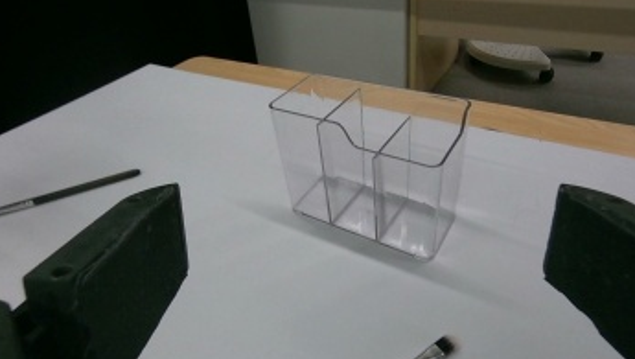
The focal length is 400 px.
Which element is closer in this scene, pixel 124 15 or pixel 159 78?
pixel 159 78

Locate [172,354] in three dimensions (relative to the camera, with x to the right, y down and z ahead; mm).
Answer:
(-91, 109, 252)

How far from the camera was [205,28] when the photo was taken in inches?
63.50

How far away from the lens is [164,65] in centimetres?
155.4

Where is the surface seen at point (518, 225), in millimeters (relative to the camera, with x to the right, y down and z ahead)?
(153, 35, 299)

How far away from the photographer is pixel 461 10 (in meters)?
1.334

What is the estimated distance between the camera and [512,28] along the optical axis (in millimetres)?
1278

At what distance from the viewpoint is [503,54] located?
5.495 feet

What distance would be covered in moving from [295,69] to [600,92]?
1284mm

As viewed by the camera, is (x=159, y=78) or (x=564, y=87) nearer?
(x=159, y=78)

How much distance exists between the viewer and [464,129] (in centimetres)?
24.9

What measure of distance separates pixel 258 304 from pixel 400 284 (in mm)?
97

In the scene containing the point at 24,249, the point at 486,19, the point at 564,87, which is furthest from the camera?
the point at 564,87

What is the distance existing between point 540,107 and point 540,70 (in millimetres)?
219

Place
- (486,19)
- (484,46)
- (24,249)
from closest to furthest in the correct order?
(24,249) < (486,19) < (484,46)

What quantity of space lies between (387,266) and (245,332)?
0.348ft

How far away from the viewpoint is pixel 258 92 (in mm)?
542

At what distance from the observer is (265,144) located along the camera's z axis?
1.424ft

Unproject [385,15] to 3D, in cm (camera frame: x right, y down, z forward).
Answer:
(25.2, -60.5, 145.8)

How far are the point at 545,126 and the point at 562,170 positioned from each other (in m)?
0.105

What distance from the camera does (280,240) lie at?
1.044ft

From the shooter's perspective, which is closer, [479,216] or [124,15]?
[479,216]

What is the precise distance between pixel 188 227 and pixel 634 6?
1325mm
